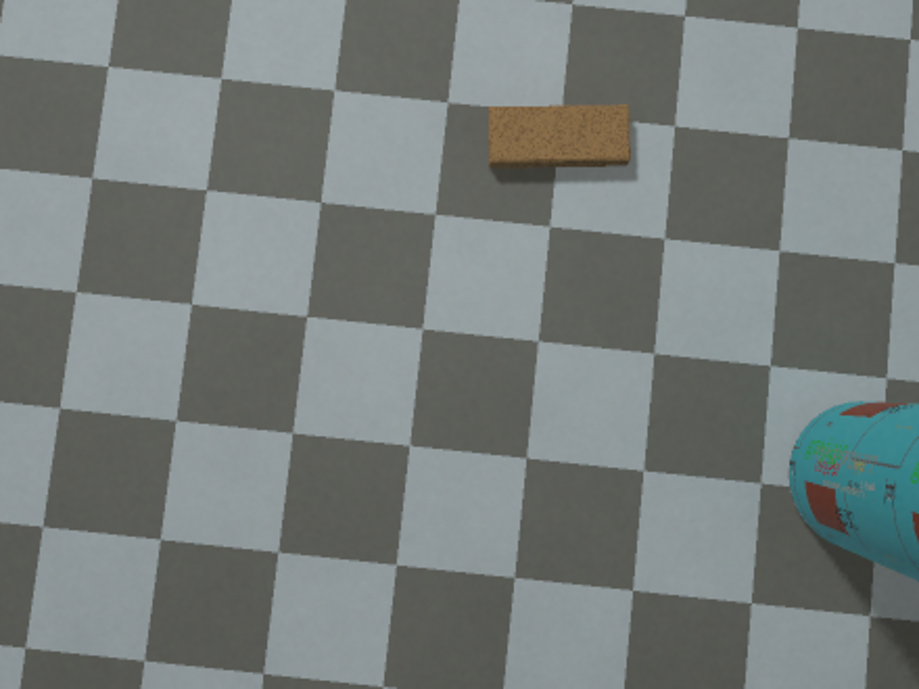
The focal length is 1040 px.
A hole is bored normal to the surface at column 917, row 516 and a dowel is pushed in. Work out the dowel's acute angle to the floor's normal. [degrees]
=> 90 deg
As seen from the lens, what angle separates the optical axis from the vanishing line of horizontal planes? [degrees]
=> 88 deg
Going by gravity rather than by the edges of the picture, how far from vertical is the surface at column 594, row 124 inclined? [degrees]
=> 90 deg
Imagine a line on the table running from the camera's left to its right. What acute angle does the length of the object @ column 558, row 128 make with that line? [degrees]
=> 1 deg
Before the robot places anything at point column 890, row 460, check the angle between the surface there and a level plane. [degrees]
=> 90 deg
